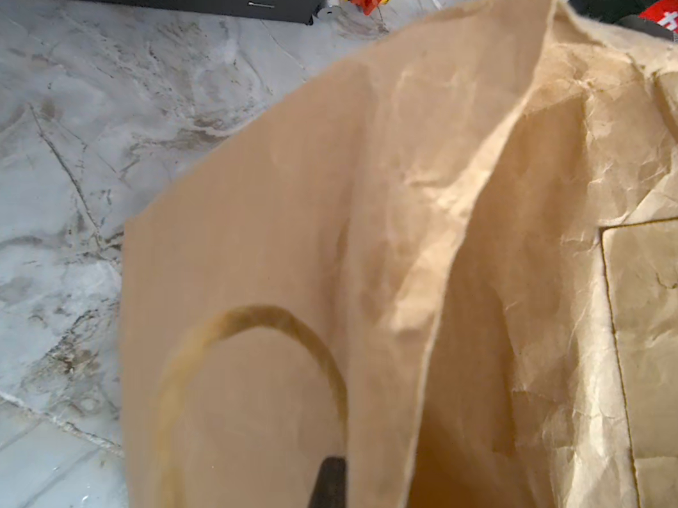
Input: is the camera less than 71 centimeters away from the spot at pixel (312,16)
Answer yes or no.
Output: yes
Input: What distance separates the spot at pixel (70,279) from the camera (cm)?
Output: about 30.7 centimeters
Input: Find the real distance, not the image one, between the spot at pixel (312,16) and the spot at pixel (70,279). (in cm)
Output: about 28.9 centimeters
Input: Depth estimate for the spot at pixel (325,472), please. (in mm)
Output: about 79 millimeters
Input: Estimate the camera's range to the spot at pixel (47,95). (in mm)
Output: about 310 millimeters
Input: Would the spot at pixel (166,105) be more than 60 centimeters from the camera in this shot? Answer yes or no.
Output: no
